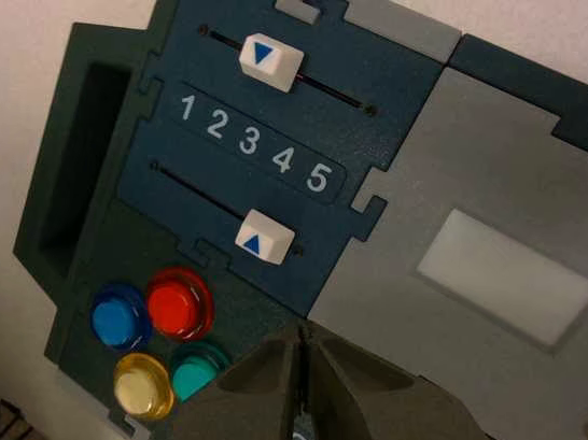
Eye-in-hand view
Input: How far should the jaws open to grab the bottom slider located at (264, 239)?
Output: From the image, the width of the bottom slider located at (264, 239) is estimated at 2.0 cm.
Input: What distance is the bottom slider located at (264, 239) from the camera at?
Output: Looking through the camera, the bottom slider located at (264, 239) is about 16.3 cm away.
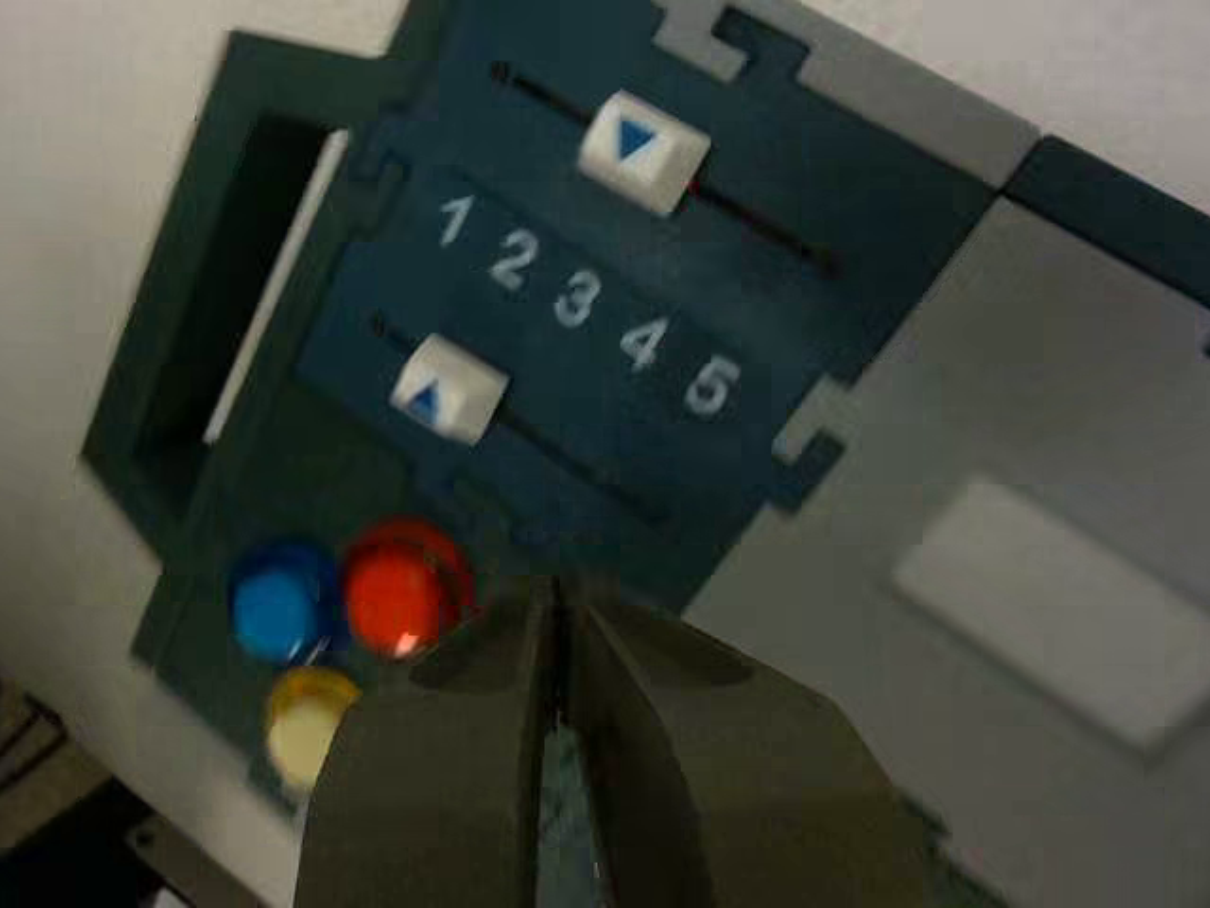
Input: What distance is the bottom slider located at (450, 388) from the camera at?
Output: Looking through the camera, the bottom slider located at (450, 388) is about 15.2 cm away.
